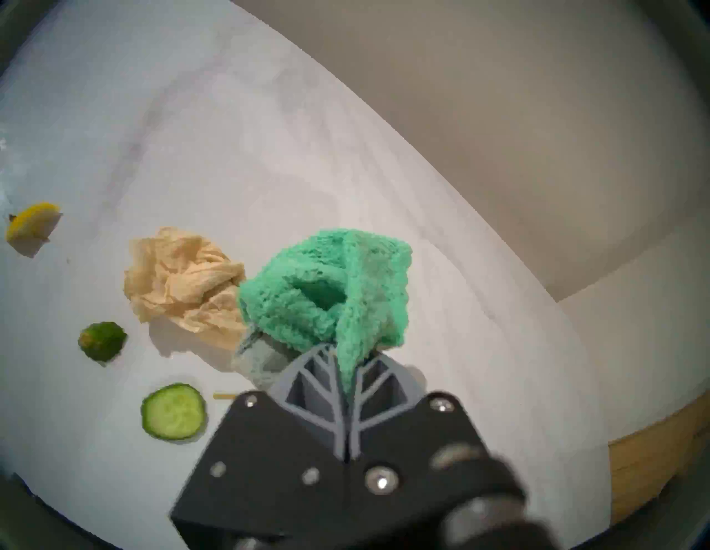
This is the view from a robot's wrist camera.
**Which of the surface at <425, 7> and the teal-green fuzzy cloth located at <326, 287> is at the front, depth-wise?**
the teal-green fuzzy cloth located at <326, 287>

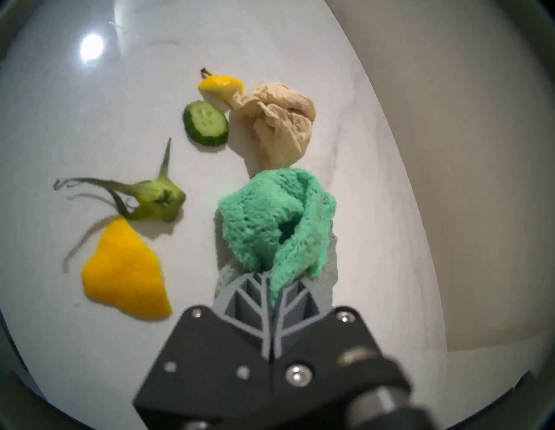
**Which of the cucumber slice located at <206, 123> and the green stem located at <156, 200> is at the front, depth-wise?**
the green stem

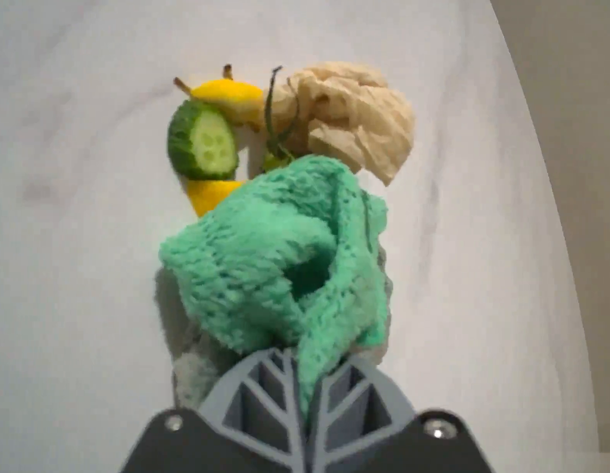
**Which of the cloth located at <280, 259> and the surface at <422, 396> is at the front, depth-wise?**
the cloth located at <280, 259>

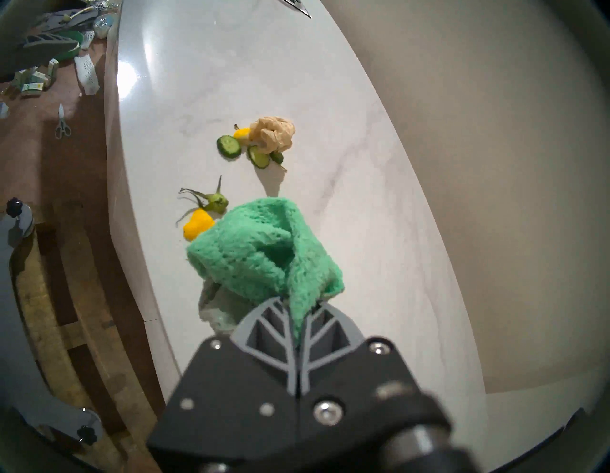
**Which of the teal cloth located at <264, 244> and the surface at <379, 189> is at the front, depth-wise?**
the teal cloth located at <264, 244>

